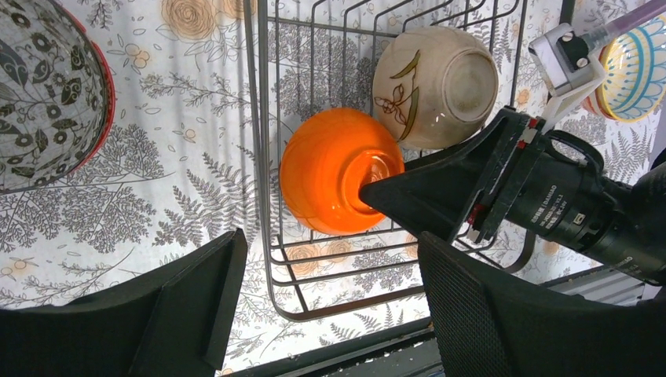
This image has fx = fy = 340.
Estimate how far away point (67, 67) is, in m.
0.21
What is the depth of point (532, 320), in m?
0.06
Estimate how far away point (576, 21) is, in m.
0.44
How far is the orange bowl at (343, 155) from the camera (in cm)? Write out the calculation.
True span ~ 10.4 cm
Edge pixels: (315, 229), (364, 113)
Apparent span = sqrt((364 - 315)**2 + (229 - 113)**2) = 126 px
Depth = focal length * true span / apparent span = 340 * 10.4 / 126 = 28.1 cm
